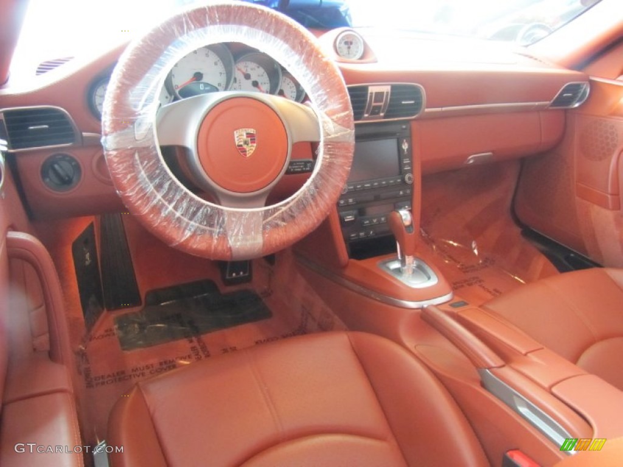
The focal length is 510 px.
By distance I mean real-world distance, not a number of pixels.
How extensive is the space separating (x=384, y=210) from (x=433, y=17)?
1062 millimetres

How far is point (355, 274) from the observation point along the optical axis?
154 centimetres

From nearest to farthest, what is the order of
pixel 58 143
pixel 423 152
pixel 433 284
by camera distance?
pixel 58 143
pixel 433 284
pixel 423 152

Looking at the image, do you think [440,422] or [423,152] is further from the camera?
[423,152]

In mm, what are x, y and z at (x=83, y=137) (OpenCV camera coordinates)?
(-533, -226, 1200)

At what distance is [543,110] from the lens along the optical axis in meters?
2.04

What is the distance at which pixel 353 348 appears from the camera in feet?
3.94

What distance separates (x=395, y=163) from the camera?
1652 mm

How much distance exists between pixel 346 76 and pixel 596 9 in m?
1.22

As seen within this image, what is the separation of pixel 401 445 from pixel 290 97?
859 mm

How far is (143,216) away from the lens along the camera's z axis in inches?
36.8

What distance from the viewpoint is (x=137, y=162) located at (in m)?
0.92

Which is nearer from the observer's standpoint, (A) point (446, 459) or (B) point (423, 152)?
(A) point (446, 459)

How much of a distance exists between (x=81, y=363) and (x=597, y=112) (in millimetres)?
2043

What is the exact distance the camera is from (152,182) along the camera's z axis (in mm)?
936

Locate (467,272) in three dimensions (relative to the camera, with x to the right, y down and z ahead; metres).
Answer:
(0.68, 0.17, 2.22)

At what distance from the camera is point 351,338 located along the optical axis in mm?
1212

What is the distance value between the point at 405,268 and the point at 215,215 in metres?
0.66

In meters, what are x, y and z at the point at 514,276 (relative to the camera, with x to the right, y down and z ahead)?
(0.88, 0.19, 2.22)

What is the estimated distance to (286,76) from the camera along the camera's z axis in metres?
1.28

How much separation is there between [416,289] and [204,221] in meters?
0.65

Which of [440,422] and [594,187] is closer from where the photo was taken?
[440,422]

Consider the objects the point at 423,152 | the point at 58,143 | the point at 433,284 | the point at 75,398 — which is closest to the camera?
the point at 75,398
